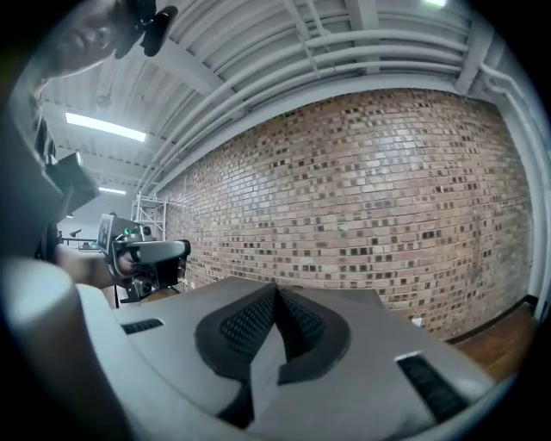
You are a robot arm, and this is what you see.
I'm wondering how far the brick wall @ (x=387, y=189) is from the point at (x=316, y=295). approx 0.857 m
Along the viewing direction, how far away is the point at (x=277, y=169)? Somewhere near 1.137 m.
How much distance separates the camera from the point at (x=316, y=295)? Approximately 0.718 m.
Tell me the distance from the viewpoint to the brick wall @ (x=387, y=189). Roughly 0.729 m.
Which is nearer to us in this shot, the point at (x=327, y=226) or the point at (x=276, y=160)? The point at (x=327, y=226), it seems.
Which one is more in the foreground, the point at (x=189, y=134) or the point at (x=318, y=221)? Looks like the point at (x=318, y=221).
